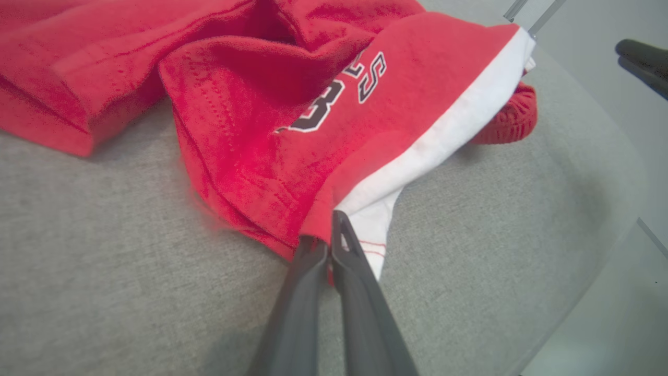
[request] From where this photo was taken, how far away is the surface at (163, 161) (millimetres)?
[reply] 115
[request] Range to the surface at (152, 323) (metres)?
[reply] 0.09
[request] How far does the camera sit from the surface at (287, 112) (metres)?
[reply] 0.13
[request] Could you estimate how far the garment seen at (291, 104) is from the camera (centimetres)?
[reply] 13
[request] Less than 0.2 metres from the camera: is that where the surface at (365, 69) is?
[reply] yes
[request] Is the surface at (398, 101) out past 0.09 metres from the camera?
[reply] yes
